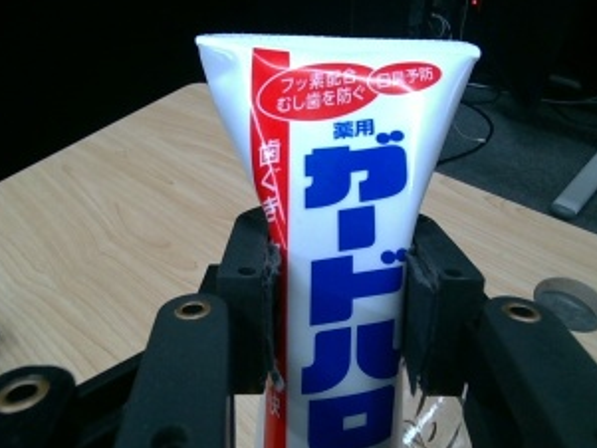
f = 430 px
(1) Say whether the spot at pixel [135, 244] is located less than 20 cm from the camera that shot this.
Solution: no
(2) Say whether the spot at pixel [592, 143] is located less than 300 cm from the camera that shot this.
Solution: yes
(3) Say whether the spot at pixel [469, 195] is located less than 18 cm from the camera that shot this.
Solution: no
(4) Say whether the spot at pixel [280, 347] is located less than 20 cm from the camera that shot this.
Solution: yes
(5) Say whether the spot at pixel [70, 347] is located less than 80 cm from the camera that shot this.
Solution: yes
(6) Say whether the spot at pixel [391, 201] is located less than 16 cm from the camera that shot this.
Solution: yes
